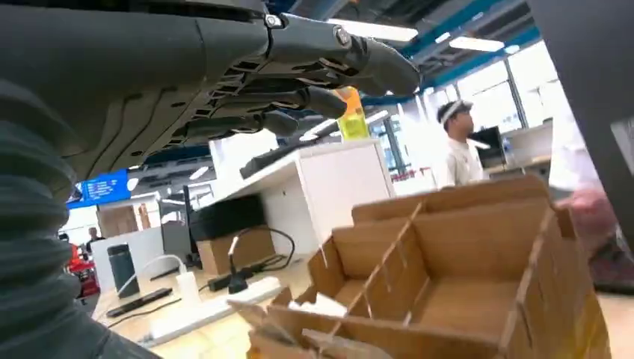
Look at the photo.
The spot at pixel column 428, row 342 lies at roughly 14.9cm from the camera.
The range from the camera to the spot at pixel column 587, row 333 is 18.4cm.
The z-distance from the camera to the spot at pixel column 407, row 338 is 15.8cm.
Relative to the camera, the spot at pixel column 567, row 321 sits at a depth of 16.8cm.
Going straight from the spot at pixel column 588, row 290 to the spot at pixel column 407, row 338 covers 13.1cm.
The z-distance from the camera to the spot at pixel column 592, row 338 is 18.7cm.
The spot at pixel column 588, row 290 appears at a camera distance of 19.8cm.
